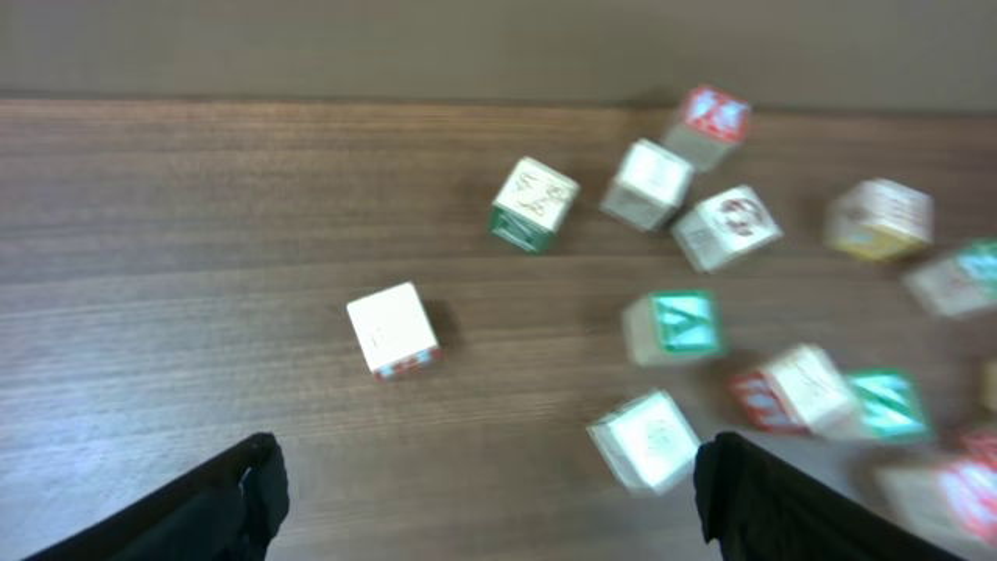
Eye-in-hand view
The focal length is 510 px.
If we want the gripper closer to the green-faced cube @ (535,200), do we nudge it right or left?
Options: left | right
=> right
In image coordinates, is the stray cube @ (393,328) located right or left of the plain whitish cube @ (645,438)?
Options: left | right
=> left
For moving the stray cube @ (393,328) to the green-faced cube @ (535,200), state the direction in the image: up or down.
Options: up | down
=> up
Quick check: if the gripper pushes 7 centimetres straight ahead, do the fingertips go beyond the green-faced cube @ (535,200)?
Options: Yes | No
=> No
